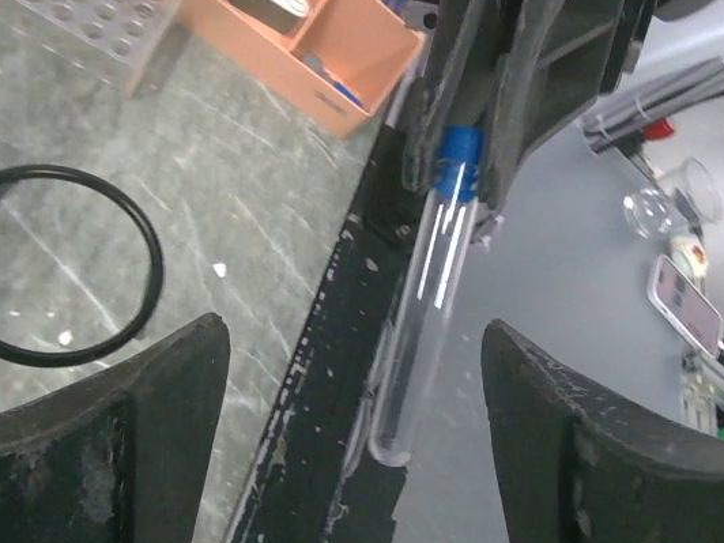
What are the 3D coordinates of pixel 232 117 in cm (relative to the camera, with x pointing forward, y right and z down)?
(45.0, -9.9, -11.8)

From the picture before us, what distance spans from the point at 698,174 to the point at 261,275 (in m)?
0.607

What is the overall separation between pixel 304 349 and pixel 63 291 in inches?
6.30

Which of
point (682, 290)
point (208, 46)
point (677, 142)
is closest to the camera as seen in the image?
point (208, 46)

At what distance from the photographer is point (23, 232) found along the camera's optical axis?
0.340m

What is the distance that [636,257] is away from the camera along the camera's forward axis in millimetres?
753

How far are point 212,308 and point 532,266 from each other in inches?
13.98

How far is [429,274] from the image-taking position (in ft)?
0.441

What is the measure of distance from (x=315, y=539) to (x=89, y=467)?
0.336 metres

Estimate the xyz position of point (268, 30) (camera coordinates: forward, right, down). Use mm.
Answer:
(460, -73, -190)

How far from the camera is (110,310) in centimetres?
35.5

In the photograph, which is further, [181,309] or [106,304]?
[181,309]

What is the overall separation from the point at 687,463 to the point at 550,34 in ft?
0.388

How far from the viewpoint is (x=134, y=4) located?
0.393 meters

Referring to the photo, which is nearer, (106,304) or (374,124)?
(106,304)

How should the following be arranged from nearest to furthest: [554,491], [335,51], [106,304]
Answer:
[554,491] < [106,304] < [335,51]

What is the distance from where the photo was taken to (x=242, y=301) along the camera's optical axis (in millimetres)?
408

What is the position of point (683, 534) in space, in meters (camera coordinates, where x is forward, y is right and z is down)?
(0.053, 0.030, 0.024)

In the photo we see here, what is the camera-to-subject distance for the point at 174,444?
11.2cm

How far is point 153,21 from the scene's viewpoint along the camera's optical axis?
1.303 feet

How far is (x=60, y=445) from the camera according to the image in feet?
0.239

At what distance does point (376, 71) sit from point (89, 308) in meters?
0.301

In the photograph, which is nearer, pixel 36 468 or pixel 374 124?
pixel 36 468
